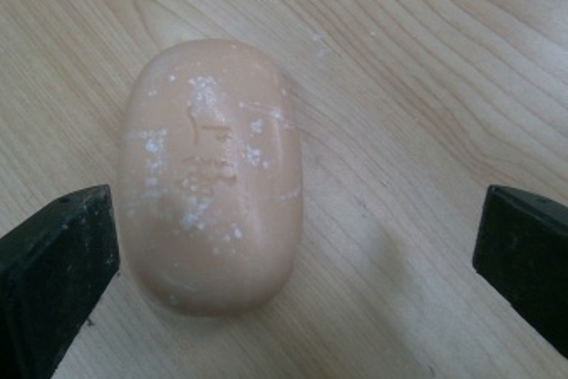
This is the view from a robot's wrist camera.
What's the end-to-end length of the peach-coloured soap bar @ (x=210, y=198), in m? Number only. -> 0.086
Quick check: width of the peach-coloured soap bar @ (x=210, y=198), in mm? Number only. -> 54
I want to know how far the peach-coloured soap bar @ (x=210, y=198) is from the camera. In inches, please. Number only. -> 4.0
